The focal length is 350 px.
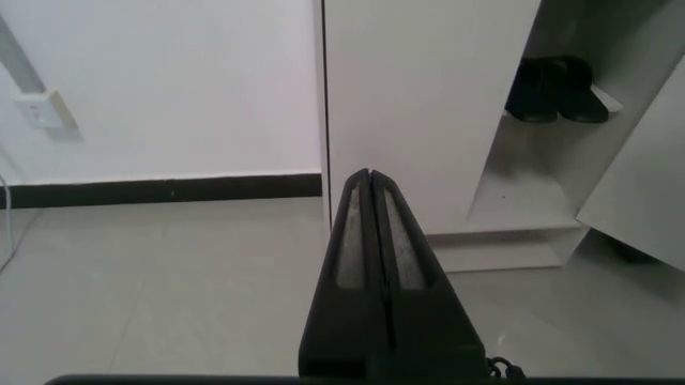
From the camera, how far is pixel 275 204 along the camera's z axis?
0.89 metres

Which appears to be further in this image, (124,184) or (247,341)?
(124,184)

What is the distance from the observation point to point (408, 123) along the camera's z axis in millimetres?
483

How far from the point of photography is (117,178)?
2.792 feet

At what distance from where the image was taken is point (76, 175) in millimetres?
843

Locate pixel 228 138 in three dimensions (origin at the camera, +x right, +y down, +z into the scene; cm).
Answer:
(-25.7, -13.8, 80.1)

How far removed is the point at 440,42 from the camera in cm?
41.2

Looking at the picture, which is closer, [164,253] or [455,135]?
[455,135]

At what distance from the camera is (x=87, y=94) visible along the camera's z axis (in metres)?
0.71

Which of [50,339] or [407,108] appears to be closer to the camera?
[407,108]

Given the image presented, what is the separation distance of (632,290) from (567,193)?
9.92 inches

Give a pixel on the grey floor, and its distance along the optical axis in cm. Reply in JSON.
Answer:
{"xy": [161, 279], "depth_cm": 74.4}

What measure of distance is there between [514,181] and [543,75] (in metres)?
0.23

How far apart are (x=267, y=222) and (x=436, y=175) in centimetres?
45.4

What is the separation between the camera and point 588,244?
0.81m

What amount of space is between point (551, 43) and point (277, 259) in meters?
0.71

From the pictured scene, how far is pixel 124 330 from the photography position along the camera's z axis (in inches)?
26.19

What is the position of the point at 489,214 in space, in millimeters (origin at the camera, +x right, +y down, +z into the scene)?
(290, 30, 686)
